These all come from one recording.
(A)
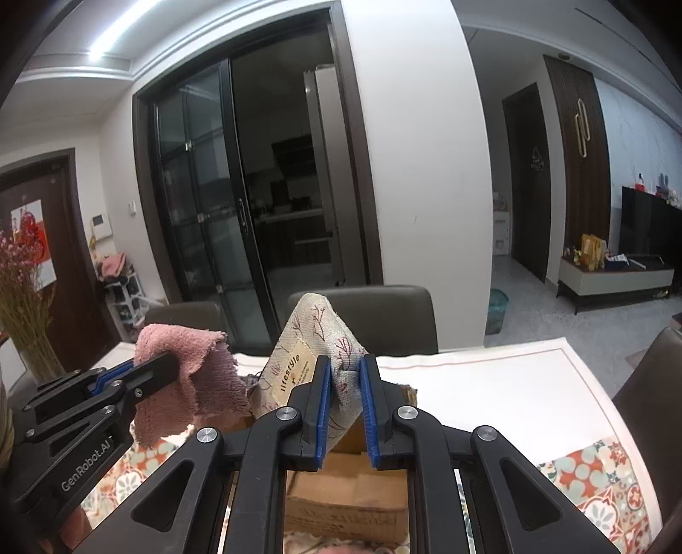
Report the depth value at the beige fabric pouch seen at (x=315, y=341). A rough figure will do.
About 5 in

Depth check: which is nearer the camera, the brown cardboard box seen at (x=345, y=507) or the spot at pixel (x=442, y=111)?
The brown cardboard box seen at (x=345, y=507)

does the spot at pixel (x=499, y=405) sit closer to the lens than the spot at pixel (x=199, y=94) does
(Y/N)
Y

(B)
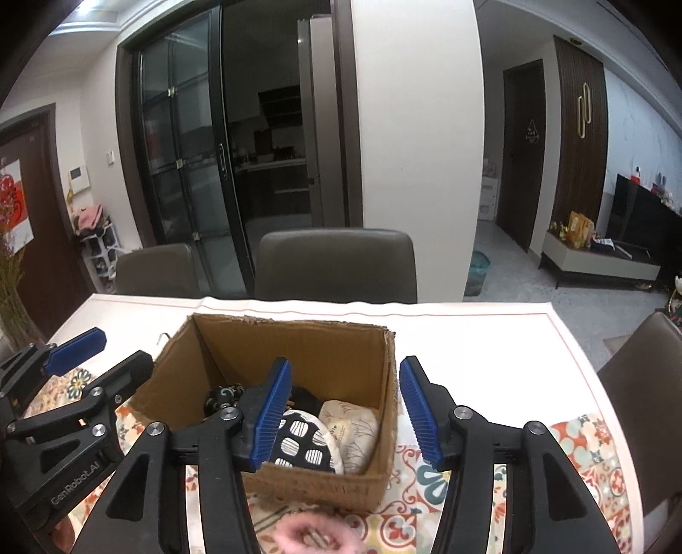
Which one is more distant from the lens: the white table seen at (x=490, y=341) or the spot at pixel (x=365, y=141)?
The spot at pixel (x=365, y=141)

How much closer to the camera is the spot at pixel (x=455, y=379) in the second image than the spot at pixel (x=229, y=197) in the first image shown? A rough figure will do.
40 in

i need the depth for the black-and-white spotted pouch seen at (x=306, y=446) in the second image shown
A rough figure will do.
About 9 in

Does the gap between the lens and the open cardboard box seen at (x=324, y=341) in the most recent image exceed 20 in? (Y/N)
N

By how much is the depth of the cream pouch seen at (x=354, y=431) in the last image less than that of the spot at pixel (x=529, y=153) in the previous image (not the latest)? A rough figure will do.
70 in

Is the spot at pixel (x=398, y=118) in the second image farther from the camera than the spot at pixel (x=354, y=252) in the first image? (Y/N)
N

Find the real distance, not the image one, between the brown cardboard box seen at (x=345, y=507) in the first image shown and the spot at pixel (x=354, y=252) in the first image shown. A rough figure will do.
About 54 in

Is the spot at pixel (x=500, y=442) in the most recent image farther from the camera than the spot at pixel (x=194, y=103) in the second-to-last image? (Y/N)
N

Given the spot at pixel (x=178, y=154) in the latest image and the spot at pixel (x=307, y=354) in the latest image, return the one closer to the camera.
The spot at pixel (x=307, y=354) in the latest image

